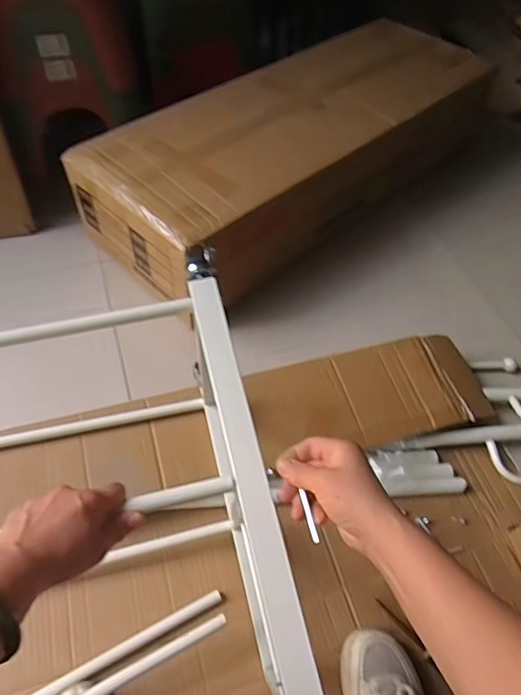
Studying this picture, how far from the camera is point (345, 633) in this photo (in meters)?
0.75

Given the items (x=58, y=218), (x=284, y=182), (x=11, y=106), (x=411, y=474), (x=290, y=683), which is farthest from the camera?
(x=58, y=218)

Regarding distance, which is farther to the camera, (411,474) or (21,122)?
(21,122)

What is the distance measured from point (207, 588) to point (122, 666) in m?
0.15

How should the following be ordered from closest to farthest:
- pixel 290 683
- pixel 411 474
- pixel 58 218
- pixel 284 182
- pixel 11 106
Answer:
pixel 290 683 < pixel 411 474 < pixel 284 182 < pixel 11 106 < pixel 58 218

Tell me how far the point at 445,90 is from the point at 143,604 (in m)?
1.28

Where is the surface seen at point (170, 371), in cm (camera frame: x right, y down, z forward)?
(-17.3, 4.7, 100.8)

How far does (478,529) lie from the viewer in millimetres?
852

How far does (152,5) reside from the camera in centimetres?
136.7

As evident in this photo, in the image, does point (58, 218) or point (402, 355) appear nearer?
point (402, 355)

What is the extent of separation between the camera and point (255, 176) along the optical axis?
1019mm

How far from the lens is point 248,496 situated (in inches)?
19.12

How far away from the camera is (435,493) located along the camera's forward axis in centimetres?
86.4

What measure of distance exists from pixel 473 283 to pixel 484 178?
36.0cm

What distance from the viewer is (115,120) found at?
1251mm

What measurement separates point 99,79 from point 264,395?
0.84 metres

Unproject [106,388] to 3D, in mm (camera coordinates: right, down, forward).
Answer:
(-292, 77, 996)

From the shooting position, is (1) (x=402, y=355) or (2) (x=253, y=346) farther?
(2) (x=253, y=346)

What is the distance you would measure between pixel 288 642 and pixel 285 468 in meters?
0.14

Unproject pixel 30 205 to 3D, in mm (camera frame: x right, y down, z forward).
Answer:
(-552, -341, 1258)

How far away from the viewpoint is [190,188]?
3.198 ft

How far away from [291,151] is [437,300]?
0.52 m

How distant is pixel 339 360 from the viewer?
953mm
